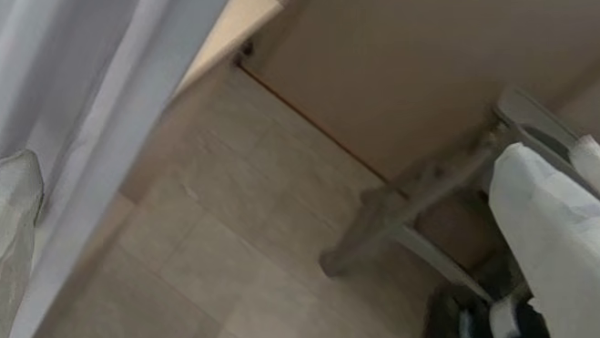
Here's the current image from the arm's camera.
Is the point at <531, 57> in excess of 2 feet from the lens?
Yes.
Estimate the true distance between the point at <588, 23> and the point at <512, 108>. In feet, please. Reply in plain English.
Straight-line distance, the point at <588, 23> to the point at <512, 108>: 1.1 feet.
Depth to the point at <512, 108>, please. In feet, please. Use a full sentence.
The distance from the camera to the point at <512, 108> is 4.6 feet.
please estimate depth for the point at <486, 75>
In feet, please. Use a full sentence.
Measured from the camera, the point at <486, 75> is 5.5 feet away.
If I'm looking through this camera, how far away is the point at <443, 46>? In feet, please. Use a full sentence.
Along the camera's viewing axis, the point at <443, 46> is 5.5 feet out.
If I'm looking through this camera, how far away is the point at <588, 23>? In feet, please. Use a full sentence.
The point at <588, 23> sits 5.0 feet from the camera.
